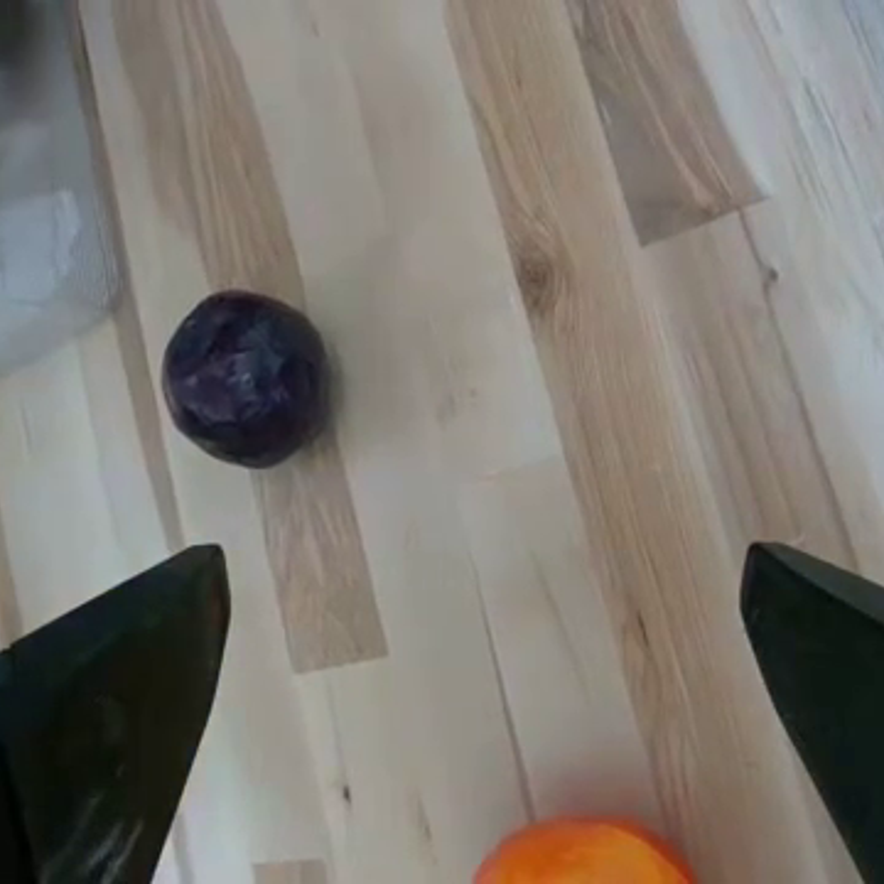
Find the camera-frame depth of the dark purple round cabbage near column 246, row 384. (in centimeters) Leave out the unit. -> 27.9
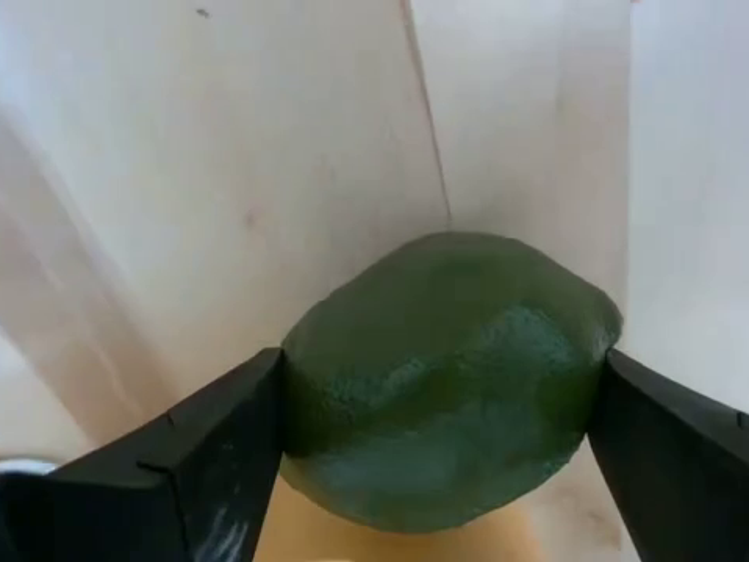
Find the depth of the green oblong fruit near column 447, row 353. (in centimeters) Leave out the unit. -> 9.1
